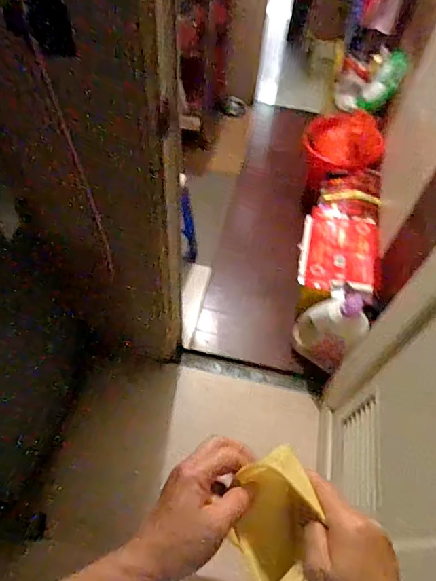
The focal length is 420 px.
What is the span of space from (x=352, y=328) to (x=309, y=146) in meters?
0.840

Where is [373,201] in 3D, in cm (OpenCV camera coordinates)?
(61.3, -35.3, 165.1)

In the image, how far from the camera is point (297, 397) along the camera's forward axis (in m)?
1.501

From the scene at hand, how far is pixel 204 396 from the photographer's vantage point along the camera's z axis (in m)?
1.502

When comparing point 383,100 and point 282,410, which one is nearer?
point 282,410

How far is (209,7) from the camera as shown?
5.500ft

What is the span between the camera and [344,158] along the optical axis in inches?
63.55

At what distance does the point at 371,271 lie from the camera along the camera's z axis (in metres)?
1.456

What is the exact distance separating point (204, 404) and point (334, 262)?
2.237 feet

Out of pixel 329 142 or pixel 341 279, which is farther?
pixel 329 142

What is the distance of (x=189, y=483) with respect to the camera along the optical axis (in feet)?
1.123

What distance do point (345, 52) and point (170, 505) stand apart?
2240 mm

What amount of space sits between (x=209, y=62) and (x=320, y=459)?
5.540ft

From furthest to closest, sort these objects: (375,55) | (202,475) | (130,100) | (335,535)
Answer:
(375,55)
(130,100)
(202,475)
(335,535)

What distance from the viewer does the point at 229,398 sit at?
1.520 m

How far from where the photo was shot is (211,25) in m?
1.751

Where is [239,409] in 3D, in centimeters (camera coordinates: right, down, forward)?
(7.8, 43.3, 151.9)

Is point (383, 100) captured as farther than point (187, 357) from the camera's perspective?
Yes

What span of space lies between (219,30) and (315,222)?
0.988 m

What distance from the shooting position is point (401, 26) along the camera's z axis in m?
1.806

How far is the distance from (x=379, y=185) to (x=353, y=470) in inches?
42.71

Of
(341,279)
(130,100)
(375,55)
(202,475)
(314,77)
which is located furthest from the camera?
(314,77)

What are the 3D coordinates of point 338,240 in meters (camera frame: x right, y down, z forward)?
(0.434, -0.180, 1.503)
